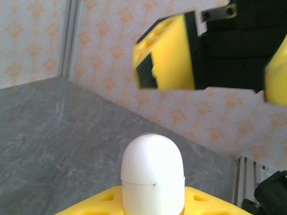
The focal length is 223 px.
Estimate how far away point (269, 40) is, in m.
0.147
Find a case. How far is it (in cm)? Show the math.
Pixel: (152, 174)
Edges: (122, 193), (184, 193)
Span in pixels = 184 − 122 = 62 px
True span ≈ 2.0 cm
Distance from the camera = focal length × true span / span in pixels = 223 × 2.0 / 62 = 7.2 cm
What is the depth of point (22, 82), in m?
0.740
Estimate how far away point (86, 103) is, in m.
0.718
